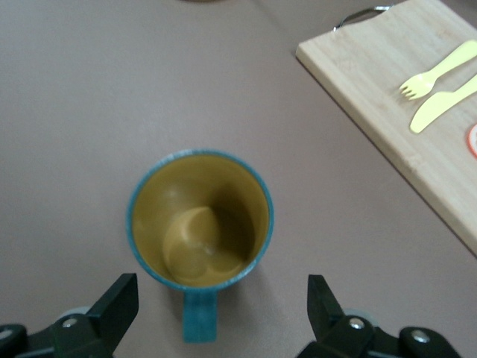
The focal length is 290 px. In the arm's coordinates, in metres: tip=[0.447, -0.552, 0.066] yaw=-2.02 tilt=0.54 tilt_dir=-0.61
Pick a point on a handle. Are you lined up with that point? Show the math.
Handle: at (199, 317)
Going straight down, the gripper lands at: (222, 291)
Error right in the picture ≈ -0.013 m
Error up in the picture ≈ -0.013 m
Picture right, in the arm's axes = (cos(yaw), sin(yaw)) = (cos(-2.02), sin(-2.02)) = (-0.434, -0.901)
Picture up, in the arm's axes = (-sin(yaw), cos(yaw)) = (0.901, -0.434)
Move = error right × picture right + error up × picture up = -0.013 × (-0.434, -0.901) + (-0.013) × (0.901, -0.434) = (-0.006, 0.017) m
New position = tip + move = (0.447, -0.552) + (-0.006, 0.017) = (0.441, -0.535) m
Distance to move = √((-0.006)² + 0.017²) = 0.018 m
Lined up (within 0.02 m)? 0.018 < 0.02, so yes
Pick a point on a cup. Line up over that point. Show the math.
Cup: at (199, 216)
Going straight down, the gripper lands at: (222, 291)
Error right in the picture ≈ -0.020 m
Error up in the picture ≈ 0.071 m
Picture right, in the arm's axes = (cos(yaw), sin(yaw)) = (cos(-2.02), sin(-2.02)) = (-0.434, -0.901)
Picture up, in the arm's axes = (-sin(yaw), cos(yaw)) = (0.901, -0.434)
Move = error right × picture right + error up × picture up = -0.020 × (-0.434, -0.901) + 0.071 × (0.901, -0.434) = (0.073, -0.013) m
New position = tip + move = (0.447, -0.552) + (0.073, -0.013) = (0.520, -0.565) m
Distance to move = √(0.073² + (-0.013)²) = 0.074 m
Already lined up (within 0.02 m)? 0.074 ≥ 0.02, so no
